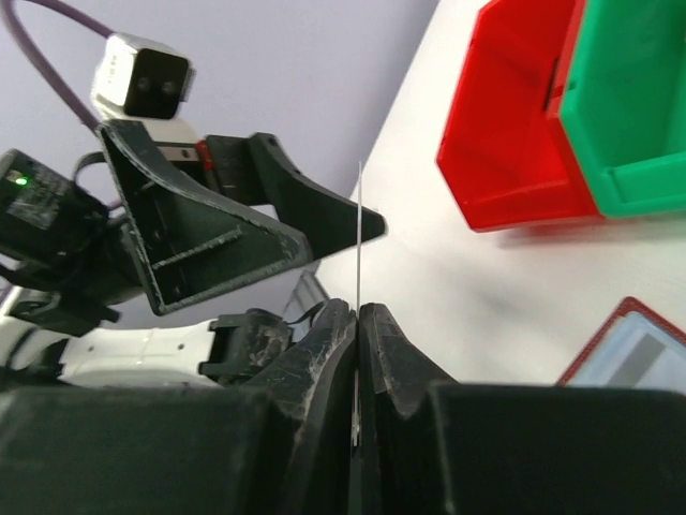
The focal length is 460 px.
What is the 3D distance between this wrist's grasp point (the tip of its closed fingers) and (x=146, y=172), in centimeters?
14.3

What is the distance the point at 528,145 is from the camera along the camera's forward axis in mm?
377

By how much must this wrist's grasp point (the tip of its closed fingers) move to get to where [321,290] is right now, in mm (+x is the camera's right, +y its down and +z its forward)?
(-37, 32, 555)

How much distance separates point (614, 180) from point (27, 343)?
521mm

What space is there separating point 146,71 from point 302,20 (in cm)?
47.4

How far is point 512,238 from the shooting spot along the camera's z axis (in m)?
0.36

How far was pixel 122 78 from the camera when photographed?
0.28 meters

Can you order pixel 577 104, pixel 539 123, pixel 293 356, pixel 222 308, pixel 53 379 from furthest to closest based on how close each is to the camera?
pixel 222 308 → pixel 53 379 → pixel 539 123 → pixel 577 104 → pixel 293 356

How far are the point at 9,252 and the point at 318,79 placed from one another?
535 mm

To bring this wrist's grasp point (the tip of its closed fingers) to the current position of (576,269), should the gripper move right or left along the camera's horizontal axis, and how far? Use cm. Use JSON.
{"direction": "right", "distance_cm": 14.9}

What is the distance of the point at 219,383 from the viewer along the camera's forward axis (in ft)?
1.52

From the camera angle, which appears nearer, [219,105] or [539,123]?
[539,123]

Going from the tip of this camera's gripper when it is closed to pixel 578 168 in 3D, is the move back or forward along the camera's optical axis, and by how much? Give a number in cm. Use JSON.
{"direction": "forward", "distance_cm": 10.4}

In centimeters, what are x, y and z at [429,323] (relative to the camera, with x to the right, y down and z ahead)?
(8.1, 6.1, 42.7)

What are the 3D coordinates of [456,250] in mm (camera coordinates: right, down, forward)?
(106, -7, 427)

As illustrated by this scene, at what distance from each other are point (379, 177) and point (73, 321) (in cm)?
42.5

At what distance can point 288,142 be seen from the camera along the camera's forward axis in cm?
73.1

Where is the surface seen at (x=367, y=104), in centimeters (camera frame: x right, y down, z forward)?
(4.0, -24.7, 74.6)

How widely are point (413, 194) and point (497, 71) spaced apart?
19.4cm

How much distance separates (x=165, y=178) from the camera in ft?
0.76

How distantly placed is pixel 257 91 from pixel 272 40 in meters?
0.08

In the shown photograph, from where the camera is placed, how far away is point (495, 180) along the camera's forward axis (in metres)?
0.37

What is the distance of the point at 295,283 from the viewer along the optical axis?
2.664 ft

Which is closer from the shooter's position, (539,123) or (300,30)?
(539,123)

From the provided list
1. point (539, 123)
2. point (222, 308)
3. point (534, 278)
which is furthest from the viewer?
point (222, 308)

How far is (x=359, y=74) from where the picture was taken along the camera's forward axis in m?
0.73
